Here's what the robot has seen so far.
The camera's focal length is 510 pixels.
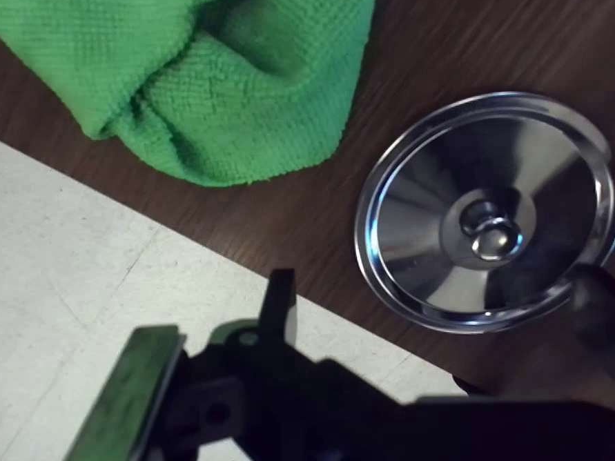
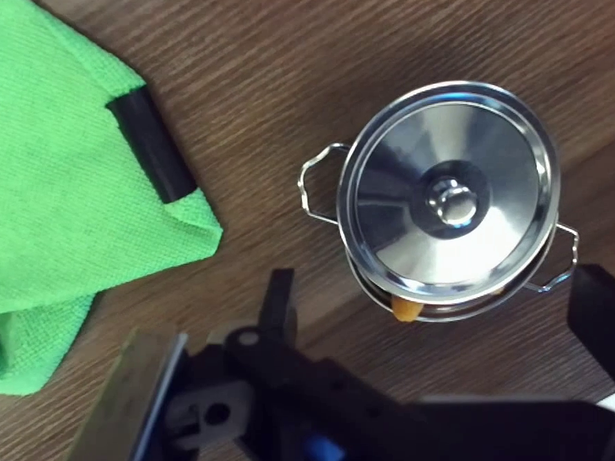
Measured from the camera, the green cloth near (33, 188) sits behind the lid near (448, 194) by 3 cm.
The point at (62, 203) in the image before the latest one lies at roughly 97 cm from the camera.
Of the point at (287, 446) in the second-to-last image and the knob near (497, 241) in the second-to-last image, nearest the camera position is the point at (287, 446) in the second-to-last image.
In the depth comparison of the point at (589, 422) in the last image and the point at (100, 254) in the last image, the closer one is the point at (589, 422) in the last image.
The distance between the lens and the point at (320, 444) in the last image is 9 cm.
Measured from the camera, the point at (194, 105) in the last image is 23 cm away.
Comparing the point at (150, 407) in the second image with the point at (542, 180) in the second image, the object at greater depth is the point at (542, 180) in the second image.
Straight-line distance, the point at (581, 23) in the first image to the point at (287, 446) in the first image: 15 cm.
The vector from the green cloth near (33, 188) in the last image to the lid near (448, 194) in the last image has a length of 18 cm.
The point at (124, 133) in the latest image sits 23 cm from the camera.
